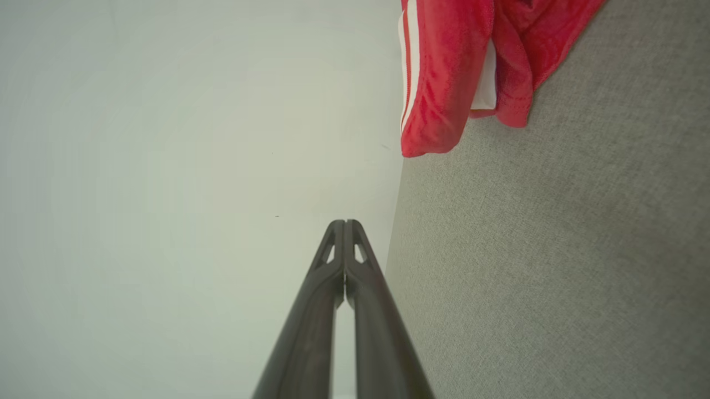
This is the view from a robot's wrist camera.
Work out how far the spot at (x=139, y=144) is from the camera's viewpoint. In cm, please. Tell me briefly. The depth is 52.4 centimetres.
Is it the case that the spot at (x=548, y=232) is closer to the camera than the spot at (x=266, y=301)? Yes
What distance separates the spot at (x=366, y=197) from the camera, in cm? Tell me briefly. About 63.7 centimetres from the camera.
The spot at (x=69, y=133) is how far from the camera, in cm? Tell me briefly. That's 49.3 centimetres.
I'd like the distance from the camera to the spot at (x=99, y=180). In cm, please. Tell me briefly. 54.4 centimetres or so.
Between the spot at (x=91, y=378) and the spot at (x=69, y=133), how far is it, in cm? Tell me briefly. That's roughly 80.3 centimetres.
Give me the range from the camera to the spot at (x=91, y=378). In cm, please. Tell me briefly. 80.0 centimetres.
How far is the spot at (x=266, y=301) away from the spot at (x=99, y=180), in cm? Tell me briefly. Roughly 47.6 centimetres in a straight line.
